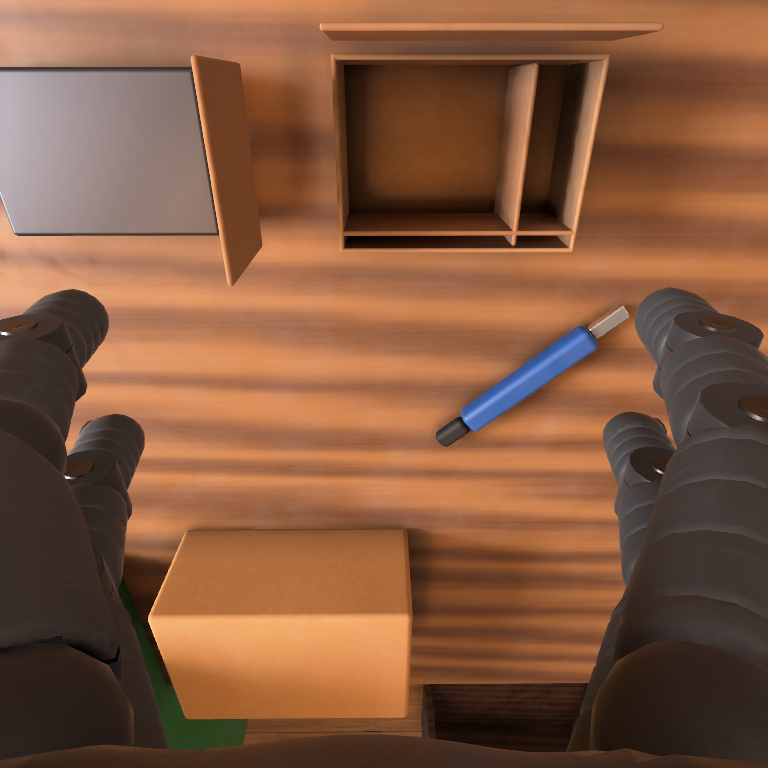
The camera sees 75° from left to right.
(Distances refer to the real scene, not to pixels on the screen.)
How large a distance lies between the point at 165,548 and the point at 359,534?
0.201 metres

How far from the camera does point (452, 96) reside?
12.15 inches

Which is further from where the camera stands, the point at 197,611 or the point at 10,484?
the point at 197,611

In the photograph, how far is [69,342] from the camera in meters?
0.105

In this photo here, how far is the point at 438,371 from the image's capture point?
1.346 feet

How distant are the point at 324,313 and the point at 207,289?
0.288 ft

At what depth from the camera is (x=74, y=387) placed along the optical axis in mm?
98

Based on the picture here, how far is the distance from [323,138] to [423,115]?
65 millimetres

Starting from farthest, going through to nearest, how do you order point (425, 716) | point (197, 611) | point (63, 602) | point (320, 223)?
point (425, 716), point (197, 611), point (320, 223), point (63, 602)

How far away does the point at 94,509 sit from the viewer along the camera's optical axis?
0.109 m

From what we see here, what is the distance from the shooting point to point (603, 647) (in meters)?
0.088

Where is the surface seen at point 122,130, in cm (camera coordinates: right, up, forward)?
(-14.8, 14.3, 28.4)

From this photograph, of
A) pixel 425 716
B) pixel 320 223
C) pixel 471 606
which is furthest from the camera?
pixel 425 716

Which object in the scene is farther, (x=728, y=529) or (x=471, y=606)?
(x=471, y=606)

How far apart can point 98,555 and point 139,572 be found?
50.7cm

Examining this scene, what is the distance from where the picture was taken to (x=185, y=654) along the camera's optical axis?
437 mm

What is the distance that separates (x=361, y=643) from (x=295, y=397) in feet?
0.715

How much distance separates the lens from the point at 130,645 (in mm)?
86

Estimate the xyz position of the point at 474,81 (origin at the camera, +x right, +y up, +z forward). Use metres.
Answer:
(0.055, 0.183, 0.305)

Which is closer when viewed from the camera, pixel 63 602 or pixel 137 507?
pixel 63 602

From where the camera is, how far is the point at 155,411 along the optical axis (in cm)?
42.8

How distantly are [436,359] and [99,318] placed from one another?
30.4 centimetres

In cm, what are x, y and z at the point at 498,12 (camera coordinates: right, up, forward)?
(6.6, 21.4, 29.0)
